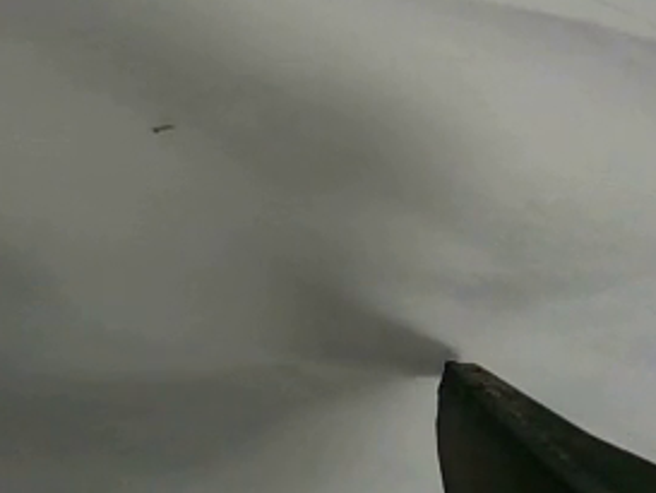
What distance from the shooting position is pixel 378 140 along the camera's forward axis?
160 millimetres

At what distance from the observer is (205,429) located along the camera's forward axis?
0.558 ft

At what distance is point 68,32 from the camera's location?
0.13 meters

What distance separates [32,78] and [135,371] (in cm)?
5.3

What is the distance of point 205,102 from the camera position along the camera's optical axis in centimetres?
14.4

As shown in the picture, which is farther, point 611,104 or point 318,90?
point 611,104

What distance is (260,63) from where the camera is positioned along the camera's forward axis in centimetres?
14.5

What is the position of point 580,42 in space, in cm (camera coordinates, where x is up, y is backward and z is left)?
(3.5, -17.2, -4.3)

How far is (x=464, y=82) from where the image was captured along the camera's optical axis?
0.16 m

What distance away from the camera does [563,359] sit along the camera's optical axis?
19.8 cm

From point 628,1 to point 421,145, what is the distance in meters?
0.04

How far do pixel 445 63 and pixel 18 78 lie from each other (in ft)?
0.23

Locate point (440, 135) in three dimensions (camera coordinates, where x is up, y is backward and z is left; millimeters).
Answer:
(19, -165, -19)

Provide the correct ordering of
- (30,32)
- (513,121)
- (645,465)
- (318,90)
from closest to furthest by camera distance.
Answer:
(645,465)
(30,32)
(318,90)
(513,121)

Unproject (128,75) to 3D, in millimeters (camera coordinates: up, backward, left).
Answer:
(25, -136, 29)

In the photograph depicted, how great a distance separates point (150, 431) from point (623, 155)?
4.04 inches

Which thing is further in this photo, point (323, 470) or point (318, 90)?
point (323, 470)

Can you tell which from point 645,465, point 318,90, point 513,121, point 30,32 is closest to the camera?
point 645,465

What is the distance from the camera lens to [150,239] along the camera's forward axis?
149 mm

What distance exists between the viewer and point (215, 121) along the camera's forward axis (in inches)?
5.76

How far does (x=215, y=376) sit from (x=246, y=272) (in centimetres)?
2.1

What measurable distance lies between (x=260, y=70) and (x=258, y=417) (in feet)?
0.21

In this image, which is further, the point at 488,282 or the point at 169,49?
the point at 488,282
